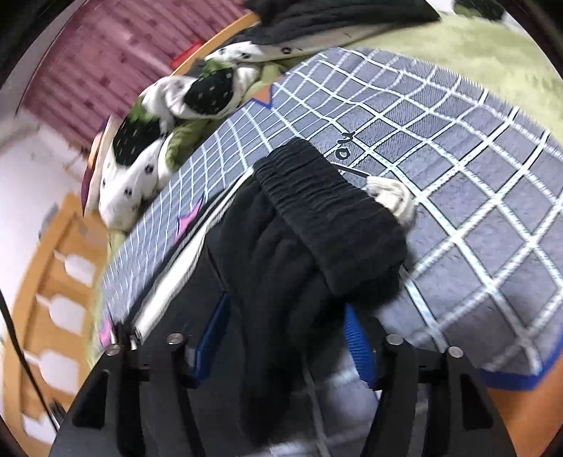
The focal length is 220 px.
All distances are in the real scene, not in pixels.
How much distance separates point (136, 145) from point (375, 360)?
653 millimetres

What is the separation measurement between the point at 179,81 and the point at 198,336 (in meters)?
0.589

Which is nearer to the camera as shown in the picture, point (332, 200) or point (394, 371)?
point (394, 371)

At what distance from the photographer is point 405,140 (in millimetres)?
162

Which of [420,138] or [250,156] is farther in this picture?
[250,156]

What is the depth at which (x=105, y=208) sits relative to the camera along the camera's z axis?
0.538m

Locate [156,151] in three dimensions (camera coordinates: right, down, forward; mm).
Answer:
(-332, -211, 501)

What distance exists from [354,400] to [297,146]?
0.177m

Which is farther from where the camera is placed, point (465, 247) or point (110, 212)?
point (110, 212)

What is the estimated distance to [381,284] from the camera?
4.35 inches

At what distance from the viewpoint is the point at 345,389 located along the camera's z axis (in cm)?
9.9

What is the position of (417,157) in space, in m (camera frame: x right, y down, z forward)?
(0.108, -0.058, 0.146)

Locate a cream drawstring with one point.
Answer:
(391,195)

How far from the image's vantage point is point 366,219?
0.111 metres

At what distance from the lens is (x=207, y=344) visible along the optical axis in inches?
2.82

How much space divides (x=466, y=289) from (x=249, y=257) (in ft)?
0.430

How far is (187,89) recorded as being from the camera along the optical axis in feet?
1.418

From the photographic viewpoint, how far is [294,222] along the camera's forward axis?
0.406 ft
